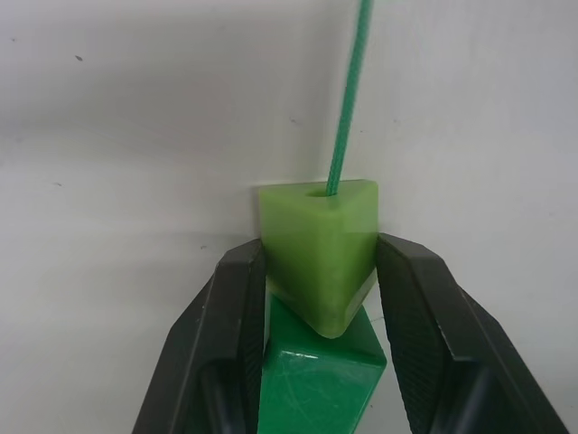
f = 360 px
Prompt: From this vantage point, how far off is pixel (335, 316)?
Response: Estimated at 0.085 m.

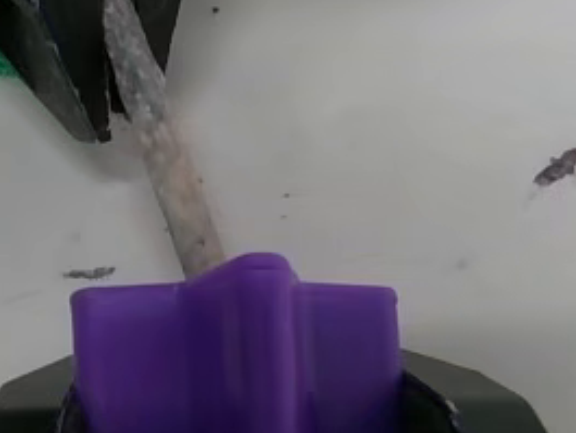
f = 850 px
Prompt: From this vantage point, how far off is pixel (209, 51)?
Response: Estimated at 0.115 m.

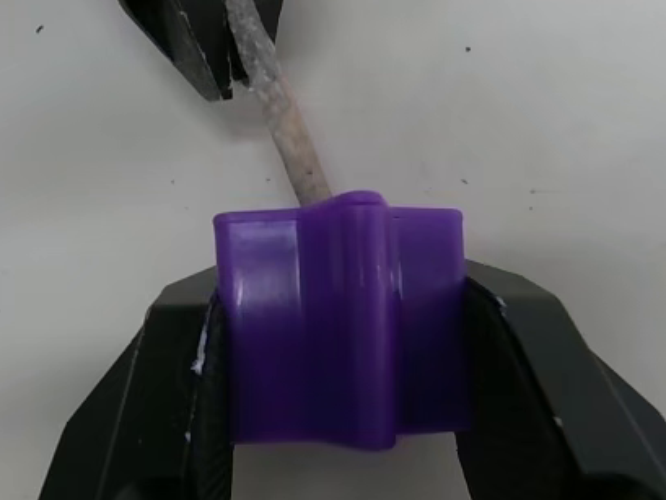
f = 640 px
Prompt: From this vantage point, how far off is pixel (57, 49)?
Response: Estimated at 0.109 m.

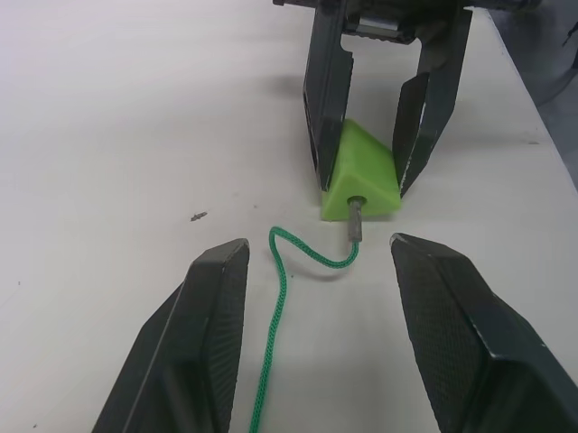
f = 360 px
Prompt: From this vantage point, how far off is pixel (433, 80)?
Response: Estimated at 0.126 m.

